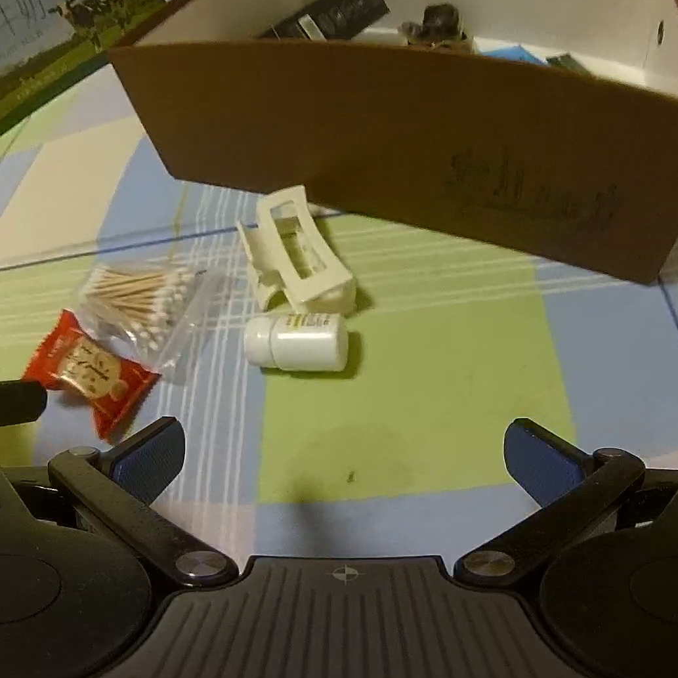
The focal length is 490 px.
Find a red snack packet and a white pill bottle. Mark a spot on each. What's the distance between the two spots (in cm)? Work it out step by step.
Red snack packet: at (110, 382), depth: about 23.9 cm
White pill bottle: at (314, 340), depth: about 22.7 cm
Gap across the image: about 11.3 cm
Depth gap = 23.9 - 22.7 = 1.2 cm
Total distance = sqrt(gap across the image^2 + depth gap^2) = sqrt(11.3^2 + 1.2^2) = 11.4 cm
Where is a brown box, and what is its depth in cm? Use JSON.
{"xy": [588, 171], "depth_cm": 19.7}
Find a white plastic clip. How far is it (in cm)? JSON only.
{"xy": [325, 287], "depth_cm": 24.2}
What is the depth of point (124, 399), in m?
0.242
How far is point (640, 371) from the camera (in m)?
0.213
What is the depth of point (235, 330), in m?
0.270
